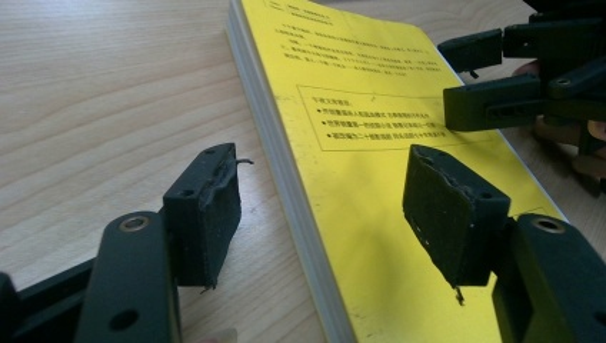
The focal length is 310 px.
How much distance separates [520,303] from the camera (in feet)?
0.213

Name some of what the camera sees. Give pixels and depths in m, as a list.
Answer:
- book (372, 143): 0.136 m

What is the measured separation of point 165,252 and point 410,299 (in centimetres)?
8.0

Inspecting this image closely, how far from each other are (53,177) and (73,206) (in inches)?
0.52

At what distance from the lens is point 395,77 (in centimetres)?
17.4

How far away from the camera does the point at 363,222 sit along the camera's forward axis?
0.112 meters

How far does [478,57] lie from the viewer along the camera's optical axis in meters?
0.219

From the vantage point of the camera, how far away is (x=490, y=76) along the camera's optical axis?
0.845 ft

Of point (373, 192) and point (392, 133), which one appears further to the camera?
point (392, 133)

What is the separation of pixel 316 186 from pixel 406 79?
0.105 m

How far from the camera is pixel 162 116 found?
13.3cm

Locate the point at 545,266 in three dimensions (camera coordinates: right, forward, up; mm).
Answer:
(44, 56, -17)

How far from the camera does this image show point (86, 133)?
0.118m

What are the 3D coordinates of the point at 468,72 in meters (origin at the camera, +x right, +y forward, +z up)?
(0.131, 0.244, 0.079)

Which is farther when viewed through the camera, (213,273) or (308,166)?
(308,166)

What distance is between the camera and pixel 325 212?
0.353 ft

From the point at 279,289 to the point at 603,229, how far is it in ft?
0.699

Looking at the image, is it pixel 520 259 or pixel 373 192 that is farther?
pixel 373 192
